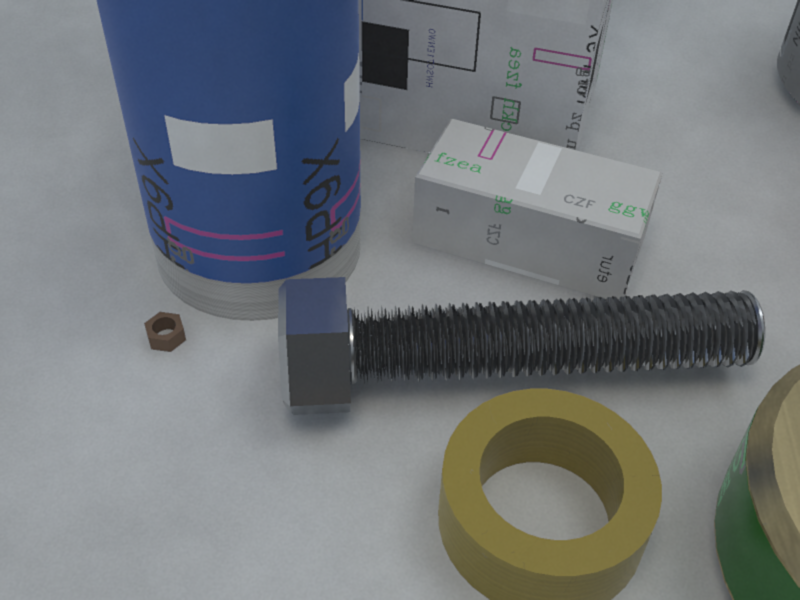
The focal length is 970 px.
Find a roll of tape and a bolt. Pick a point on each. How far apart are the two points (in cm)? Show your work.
Roll of tape: pixel (572, 448), depth ~ 23.1 cm
Bolt: pixel (500, 338), depth ~ 23.7 cm
Difference across the image ~ 3.1 cm
Depth difference = 23.7 - 23.1 = 0.6 cm
Total distance = sqrt(difference across the image**2 + depth difference**2) = sqrt(3.1**2 + 0.6**2) = 3.2 cm
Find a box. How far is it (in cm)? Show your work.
Pixel: (534, 208)
Edges: (417, 175), (643, 238)
Apparent size = sqrt((643 - 417)**2 + (238 - 175)**2) = 235 px
Actual size ~ 6.4 cm
Depth = focal length * actual size / apparent size = 970 * 6.4 / 235 = 26.4 cm
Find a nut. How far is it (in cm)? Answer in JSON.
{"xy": [165, 324], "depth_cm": 26.5}
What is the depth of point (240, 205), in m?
0.238
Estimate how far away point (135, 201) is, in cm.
30.2
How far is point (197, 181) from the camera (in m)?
0.234
